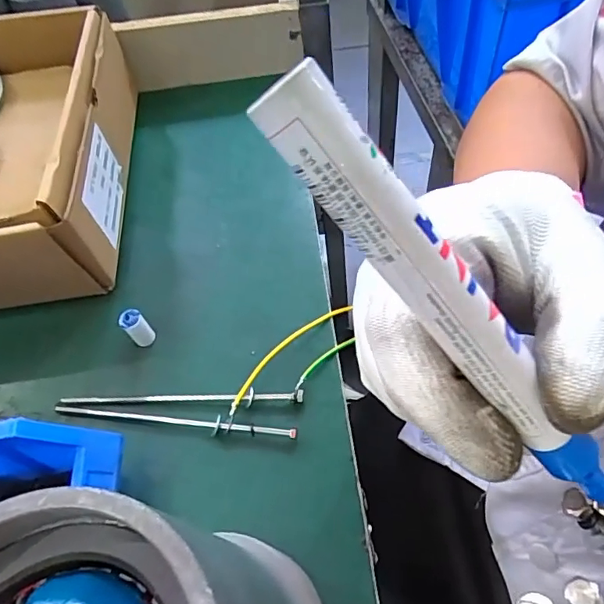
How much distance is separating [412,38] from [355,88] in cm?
140.6

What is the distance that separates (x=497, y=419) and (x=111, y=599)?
94 millimetres

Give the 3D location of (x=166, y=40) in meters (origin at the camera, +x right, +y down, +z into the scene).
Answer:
(-0.131, -0.257, 0.471)

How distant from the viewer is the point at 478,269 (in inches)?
4.81

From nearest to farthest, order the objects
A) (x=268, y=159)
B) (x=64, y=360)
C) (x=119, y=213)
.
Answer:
1. (x=64, y=360)
2. (x=119, y=213)
3. (x=268, y=159)

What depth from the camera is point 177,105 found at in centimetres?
49.8

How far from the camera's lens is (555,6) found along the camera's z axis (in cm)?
38.6

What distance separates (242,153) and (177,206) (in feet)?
0.266

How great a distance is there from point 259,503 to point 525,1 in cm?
42.4

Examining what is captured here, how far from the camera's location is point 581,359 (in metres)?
0.102

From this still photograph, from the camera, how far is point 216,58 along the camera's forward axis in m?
0.490

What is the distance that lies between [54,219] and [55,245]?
1.6cm

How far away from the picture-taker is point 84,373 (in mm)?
358

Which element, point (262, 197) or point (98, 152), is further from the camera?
point (262, 197)

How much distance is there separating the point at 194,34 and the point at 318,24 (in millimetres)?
121

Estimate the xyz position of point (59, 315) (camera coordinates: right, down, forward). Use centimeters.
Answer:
(-17.9, 0.8, 38.2)

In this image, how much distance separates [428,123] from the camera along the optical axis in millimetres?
558

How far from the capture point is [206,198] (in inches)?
17.12

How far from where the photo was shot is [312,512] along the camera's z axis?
0.289m

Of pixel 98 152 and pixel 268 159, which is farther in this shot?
pixel 268 159

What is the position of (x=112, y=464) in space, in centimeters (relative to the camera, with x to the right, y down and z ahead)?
(-10.7, 9.1, 29.6)

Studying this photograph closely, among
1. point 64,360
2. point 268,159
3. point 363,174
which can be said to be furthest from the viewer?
point 268,159

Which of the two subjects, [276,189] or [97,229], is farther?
[276,189]
